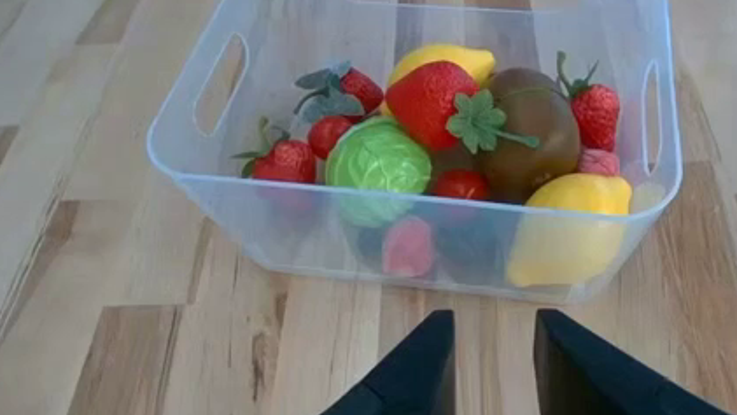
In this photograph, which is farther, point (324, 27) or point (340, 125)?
point (324, 27)

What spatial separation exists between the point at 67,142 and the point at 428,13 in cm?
21.9

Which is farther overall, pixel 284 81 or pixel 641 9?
pixel 284 81

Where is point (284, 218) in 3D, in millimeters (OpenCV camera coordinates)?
(-32, 4, 233)

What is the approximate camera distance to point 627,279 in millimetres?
249

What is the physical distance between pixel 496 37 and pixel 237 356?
0.696 feet

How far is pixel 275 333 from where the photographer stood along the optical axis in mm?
262

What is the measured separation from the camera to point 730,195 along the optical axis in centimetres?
26.5

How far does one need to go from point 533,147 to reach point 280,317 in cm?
13.8

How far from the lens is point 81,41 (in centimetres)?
40.8

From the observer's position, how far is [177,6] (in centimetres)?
41.8

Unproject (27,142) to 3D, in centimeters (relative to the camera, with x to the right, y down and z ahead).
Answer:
(-19.4, -3.6, 35.8)

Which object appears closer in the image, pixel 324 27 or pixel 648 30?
pixel 648 30

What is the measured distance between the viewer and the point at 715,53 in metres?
0.324

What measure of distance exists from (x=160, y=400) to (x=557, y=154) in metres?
0.203

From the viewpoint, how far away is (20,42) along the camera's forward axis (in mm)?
415

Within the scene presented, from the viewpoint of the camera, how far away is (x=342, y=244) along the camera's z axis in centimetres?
24.3

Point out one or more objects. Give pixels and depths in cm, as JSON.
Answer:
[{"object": "produce", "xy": [436, 140], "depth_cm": 26.4}]
